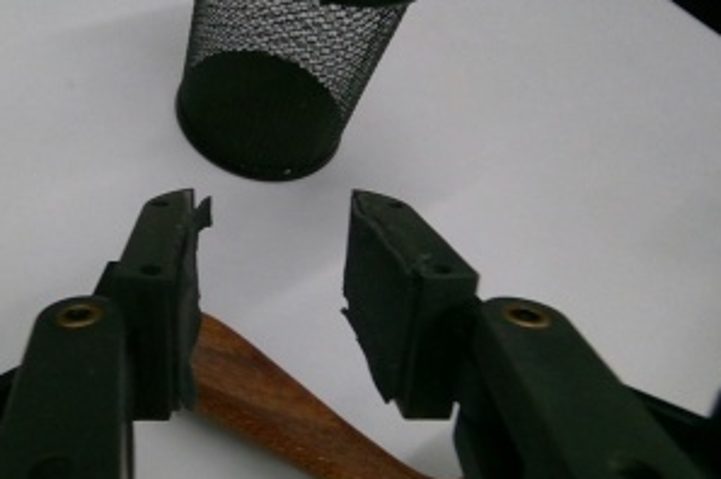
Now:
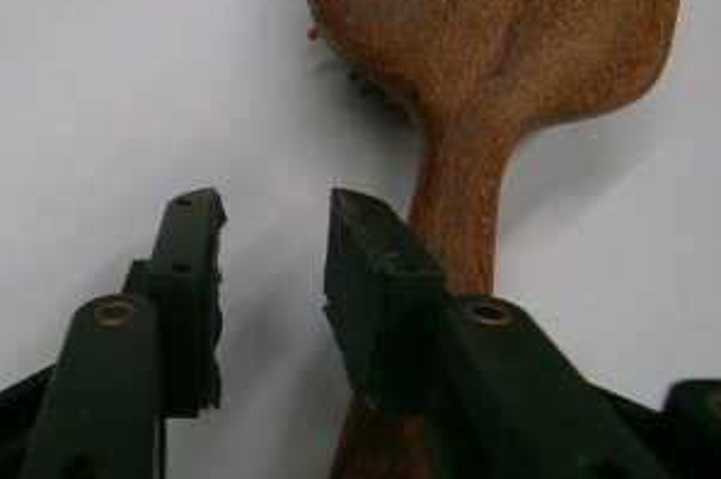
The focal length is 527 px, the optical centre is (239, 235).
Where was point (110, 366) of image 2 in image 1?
on the gripper
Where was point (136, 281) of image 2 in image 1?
on the gripper
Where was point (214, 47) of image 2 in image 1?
out of view
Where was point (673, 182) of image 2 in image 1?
out of view
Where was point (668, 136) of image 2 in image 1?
out of view
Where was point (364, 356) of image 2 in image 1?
on the gripper
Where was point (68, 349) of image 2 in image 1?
on the gripper
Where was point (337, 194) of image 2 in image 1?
on the gripper
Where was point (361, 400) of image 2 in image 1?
on the gripper
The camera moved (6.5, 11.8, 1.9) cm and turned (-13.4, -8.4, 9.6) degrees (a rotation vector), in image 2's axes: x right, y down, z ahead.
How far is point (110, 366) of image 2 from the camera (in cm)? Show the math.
In image 1: it moves with the camera, so can't triangulate
Estimated depth ~ 6.3 cm
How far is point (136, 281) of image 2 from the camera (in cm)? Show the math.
In image 1: it moves with the camera, so can't triangulate
Estimated depth ~ 8.9 cm
